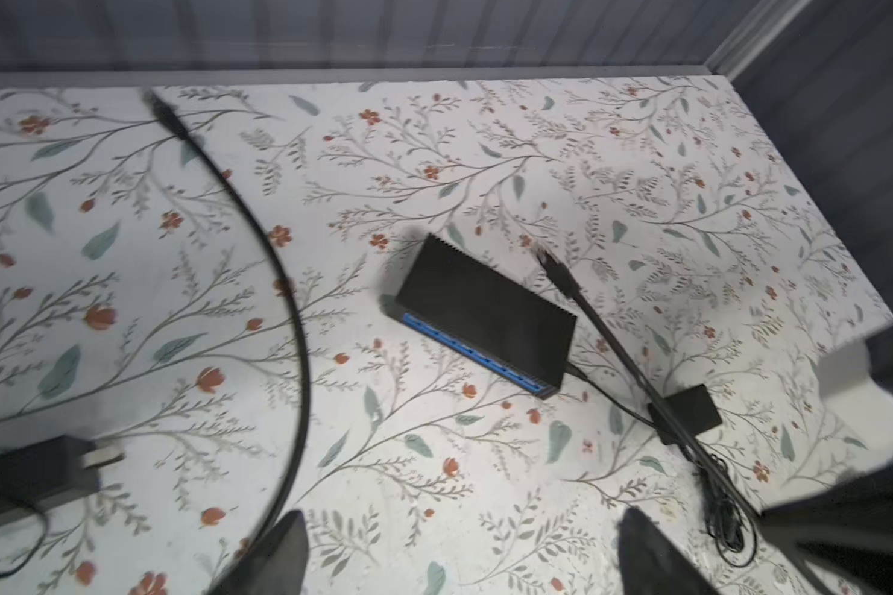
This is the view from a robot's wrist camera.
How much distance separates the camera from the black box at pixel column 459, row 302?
30.7 centimetres
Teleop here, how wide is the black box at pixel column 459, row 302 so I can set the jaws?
6.8 centimetres
